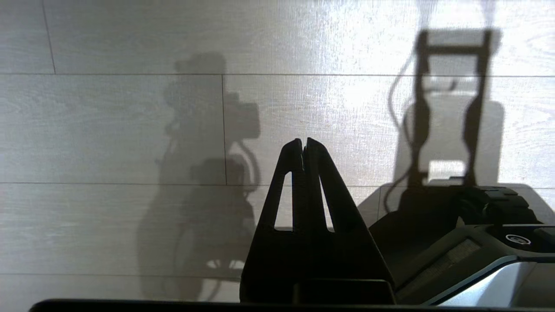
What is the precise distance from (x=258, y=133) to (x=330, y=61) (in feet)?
0.551

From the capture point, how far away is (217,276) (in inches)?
22.25

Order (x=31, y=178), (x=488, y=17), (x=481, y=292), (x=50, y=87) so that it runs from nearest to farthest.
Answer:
(x=481, y=292) → (x=488, y=17) → (x=50, y=87) → (x=31, y=178)

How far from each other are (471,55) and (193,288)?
660 mm

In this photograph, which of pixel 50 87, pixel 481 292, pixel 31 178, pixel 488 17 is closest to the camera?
pixel 481 292

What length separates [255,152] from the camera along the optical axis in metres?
0.500

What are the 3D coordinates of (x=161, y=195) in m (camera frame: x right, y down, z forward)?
(-0.218, 0.070, 0.524)

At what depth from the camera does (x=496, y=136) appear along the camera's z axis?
48.4 centimetres

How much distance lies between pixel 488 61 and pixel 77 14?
668 millimetres

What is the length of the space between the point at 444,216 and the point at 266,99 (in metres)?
0.390

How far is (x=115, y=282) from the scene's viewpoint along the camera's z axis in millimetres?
574

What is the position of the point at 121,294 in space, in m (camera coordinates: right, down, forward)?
(-0.329, 0.286, 0.581)

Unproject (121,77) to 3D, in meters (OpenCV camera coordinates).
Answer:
(-0.268, -0.136, 0.475)

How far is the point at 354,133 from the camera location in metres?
0.489

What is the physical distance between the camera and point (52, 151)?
511 mm

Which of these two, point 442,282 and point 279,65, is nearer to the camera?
point 442,282

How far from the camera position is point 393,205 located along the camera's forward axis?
0.519 metres

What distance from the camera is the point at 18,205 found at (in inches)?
21.27

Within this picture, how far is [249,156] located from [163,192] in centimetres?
17.7

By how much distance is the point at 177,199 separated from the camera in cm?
52.5

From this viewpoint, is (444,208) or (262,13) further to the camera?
(444,208)

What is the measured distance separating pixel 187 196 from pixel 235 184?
93 millimetres
